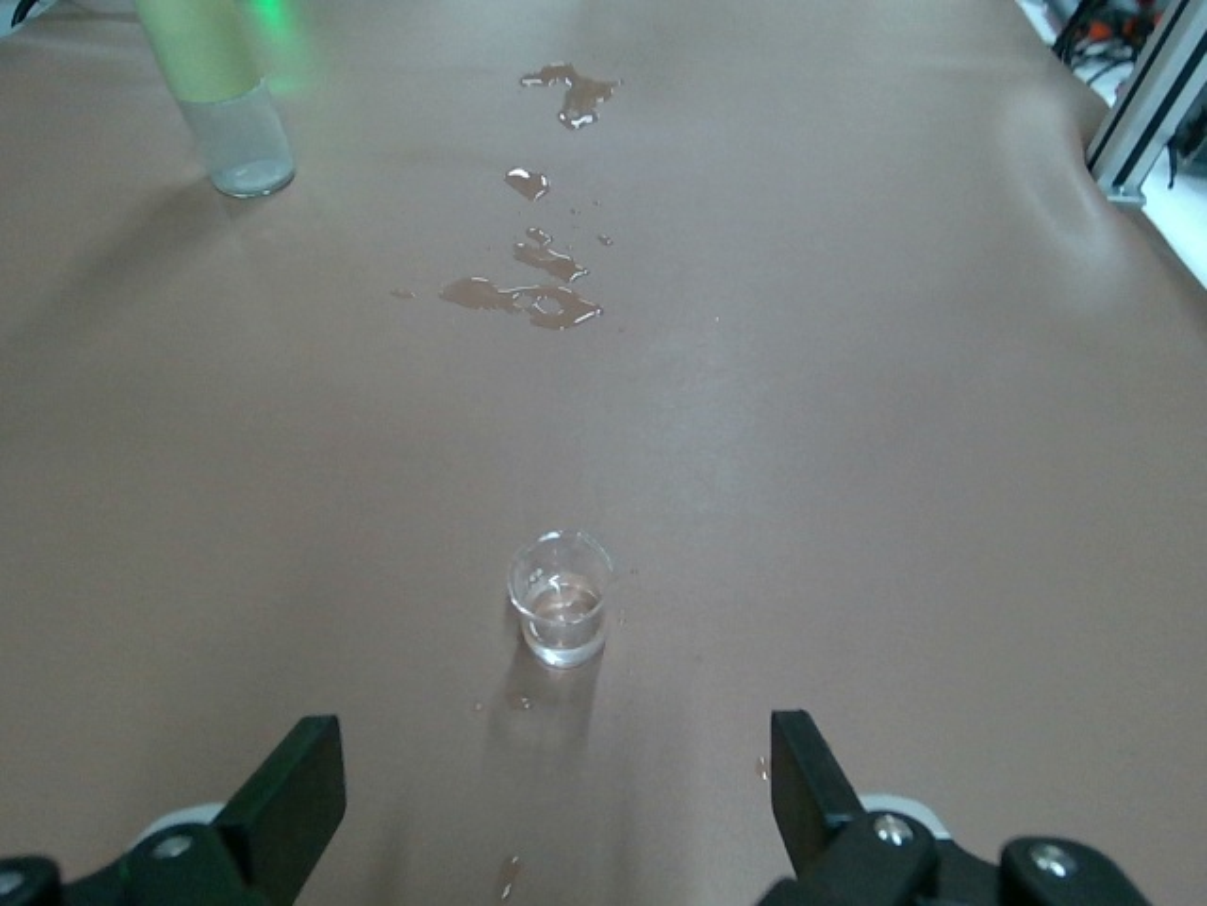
| nearer to lens (the cup at [559, 576] / the bottle at [198, 42]) | The cup. |
| the cup at [559, 576] physical width | 0.05m. |
| dist the cup at [559, 576] to the bottle at [198, 42] | 0.49m. |
